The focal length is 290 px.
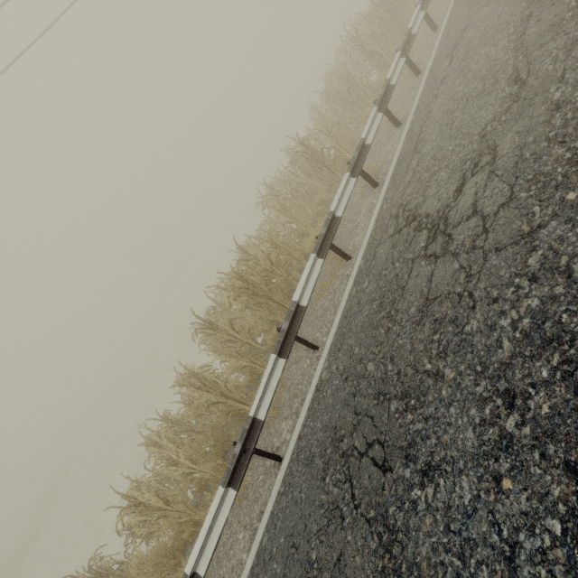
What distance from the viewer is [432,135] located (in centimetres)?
548

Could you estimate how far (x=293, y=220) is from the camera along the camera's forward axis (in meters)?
8.29

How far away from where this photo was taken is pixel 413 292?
3.88 metres

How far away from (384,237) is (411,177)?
51.1 inches

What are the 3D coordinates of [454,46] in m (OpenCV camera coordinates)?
(3.77, -5.52, 6.58)

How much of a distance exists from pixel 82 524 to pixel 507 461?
26.1 metres

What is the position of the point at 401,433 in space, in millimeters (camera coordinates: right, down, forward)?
(1177, 1508, 3025)

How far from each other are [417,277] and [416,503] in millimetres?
2556

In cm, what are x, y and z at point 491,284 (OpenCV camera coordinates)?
(210, -5, 300)

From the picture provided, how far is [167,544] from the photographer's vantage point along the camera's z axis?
5.74 metres

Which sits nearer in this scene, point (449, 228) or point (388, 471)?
point (388, 471)

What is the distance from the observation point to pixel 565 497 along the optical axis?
187cm

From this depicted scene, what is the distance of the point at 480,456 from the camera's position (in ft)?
7.73

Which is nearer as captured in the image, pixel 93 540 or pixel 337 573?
pixel 337 573

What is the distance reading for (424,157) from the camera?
5312mm

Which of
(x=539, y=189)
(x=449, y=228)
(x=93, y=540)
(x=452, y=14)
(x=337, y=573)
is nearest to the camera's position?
(x=337, y=573)

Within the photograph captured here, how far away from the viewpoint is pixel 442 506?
7.89 feet

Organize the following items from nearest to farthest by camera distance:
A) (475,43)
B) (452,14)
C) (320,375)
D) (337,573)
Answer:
(337,573), (320,375), (475,43), (452,14)

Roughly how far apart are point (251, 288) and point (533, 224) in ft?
15.9

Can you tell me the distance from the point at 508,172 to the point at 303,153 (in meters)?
5.87

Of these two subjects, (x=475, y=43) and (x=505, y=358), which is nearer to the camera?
(x=505, y=358)

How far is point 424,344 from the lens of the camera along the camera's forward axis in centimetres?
333
